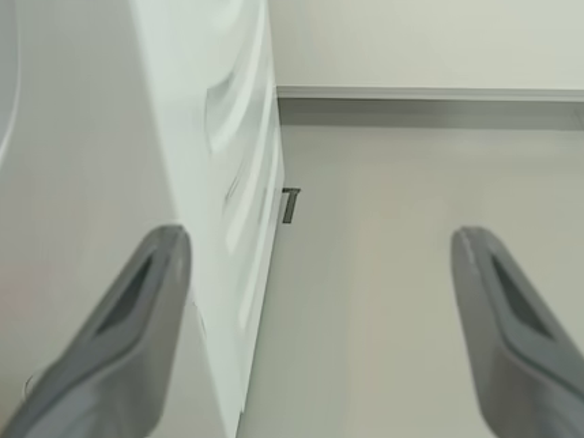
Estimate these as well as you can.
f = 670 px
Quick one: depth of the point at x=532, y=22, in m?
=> 0.881 m.
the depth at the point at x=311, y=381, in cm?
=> 63.5 cm.
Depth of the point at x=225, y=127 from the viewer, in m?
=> 0.543 m.
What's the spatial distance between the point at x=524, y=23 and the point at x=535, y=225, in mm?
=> 276 mm.
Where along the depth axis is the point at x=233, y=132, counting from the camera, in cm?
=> 57.2 cm.
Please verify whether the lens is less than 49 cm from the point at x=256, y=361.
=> No.
